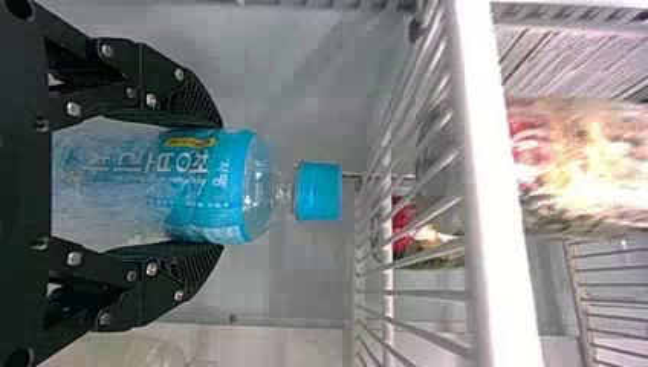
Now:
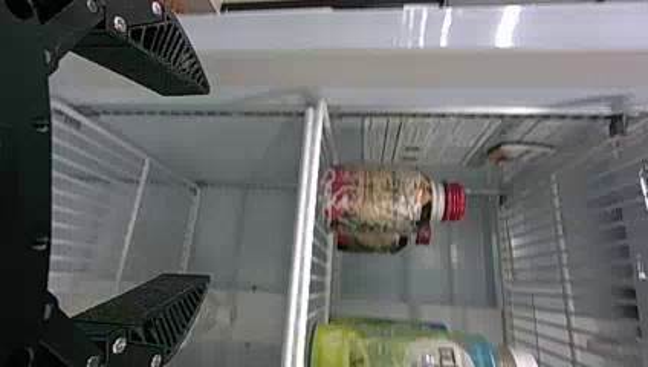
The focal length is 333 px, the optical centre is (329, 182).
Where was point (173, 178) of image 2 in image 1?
hidden
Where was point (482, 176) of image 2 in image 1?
hidden
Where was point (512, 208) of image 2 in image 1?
hidden
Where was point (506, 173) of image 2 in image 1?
hidden
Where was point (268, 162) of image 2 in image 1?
[267, 130]
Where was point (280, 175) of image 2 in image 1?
[279, 154]
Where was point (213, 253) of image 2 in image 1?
hidden
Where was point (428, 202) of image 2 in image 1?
out of view
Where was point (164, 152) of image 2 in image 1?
hidden
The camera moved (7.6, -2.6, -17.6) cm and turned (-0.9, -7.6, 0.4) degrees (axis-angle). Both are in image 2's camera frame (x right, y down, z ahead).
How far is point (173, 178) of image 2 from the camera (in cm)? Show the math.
Same point in image 1: hidden, so can't triangulate
Estimated depth ~ 57.1 cm
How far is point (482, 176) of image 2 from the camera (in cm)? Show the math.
Same point in image 1: hidden, so can't triangulate
Estimated depth ~ 49.4 cm
